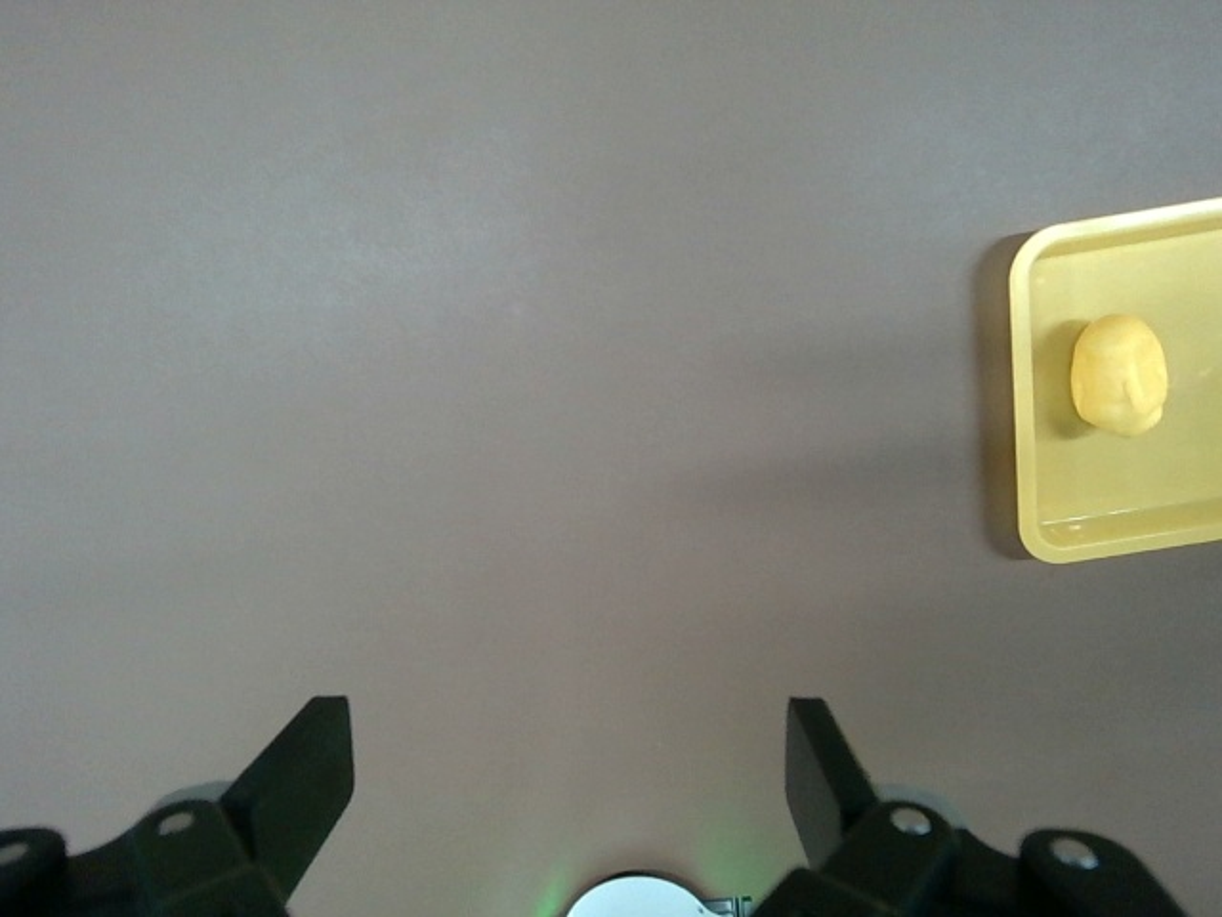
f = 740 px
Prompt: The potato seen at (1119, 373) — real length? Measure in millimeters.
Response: 85 mm.

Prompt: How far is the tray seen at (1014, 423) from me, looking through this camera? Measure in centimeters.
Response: 57 cm.

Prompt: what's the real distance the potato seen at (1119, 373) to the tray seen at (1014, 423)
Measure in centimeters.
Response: 8 cm.

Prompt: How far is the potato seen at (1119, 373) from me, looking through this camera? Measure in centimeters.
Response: 52 cm.

